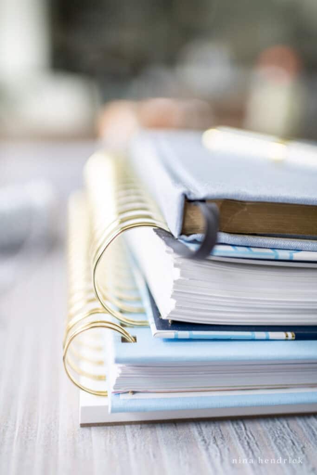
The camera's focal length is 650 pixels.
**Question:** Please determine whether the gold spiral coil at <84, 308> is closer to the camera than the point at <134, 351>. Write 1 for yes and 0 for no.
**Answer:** 0

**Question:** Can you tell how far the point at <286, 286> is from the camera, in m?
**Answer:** Approximately 0.278m

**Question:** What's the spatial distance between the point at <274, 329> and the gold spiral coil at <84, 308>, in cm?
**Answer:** Approximately 9.0cm

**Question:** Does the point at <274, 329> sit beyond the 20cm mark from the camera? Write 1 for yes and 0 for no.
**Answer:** 1

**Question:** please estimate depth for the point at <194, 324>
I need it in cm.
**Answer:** Approximately 27.9cm

